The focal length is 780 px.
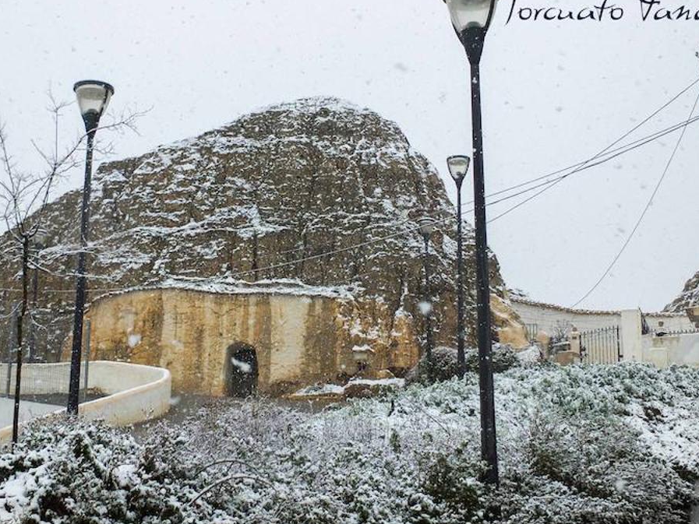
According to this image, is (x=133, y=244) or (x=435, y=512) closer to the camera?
(x=435, y=512)

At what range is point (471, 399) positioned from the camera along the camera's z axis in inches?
627

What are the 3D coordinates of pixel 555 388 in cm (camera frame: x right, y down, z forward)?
(423, 262, 1622)

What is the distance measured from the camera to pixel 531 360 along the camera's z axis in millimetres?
24845

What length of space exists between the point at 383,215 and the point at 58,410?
105 ft

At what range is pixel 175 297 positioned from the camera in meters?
34.3

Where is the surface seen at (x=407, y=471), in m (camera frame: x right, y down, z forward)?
(0.55, 2.02, 7.54)

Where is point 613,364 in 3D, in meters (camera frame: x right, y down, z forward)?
(6.46, 2.52, 19.35)

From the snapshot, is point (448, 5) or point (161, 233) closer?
point (448, 5)

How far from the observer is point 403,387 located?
22346mm

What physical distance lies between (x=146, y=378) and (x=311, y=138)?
32377 mm

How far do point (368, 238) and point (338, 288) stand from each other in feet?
21.1

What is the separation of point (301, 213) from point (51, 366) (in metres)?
25.5

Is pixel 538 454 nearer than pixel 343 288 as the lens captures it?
Yes

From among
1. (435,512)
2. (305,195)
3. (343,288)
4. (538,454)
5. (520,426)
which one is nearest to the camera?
(435,512)

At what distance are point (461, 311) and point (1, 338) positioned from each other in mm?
16174

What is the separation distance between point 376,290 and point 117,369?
1975cm

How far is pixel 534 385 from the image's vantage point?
16910 millimetres

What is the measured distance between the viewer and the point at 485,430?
700 cm

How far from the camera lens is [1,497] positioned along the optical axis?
5.23 meters

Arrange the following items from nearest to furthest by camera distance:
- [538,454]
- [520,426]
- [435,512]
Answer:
[435,512], [538,454], [520,426]

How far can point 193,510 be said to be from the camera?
5.73m

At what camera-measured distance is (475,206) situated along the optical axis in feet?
24.1
